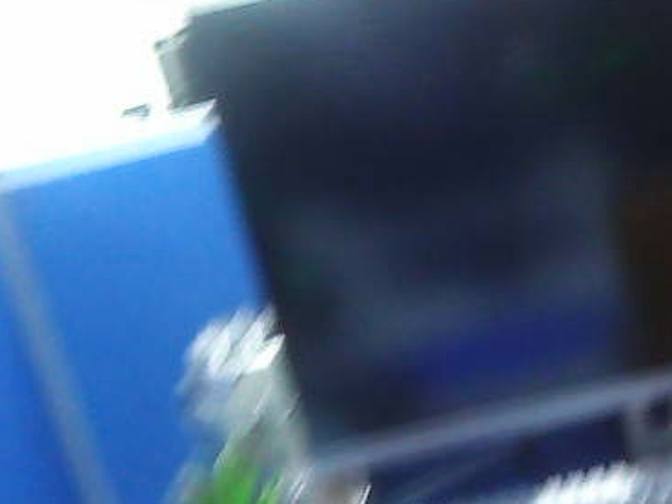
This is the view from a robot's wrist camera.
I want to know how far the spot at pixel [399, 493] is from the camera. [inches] 29.7 in from the camera.
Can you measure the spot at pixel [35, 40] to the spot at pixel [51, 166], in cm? 371.2 cm or so.
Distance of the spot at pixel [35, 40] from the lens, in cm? The depth is 409.4 cm.
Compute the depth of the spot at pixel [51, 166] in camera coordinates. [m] Roughly 0.737 m.
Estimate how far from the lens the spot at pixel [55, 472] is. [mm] It's about 744 mm away.
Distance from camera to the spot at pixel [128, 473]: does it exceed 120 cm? No.
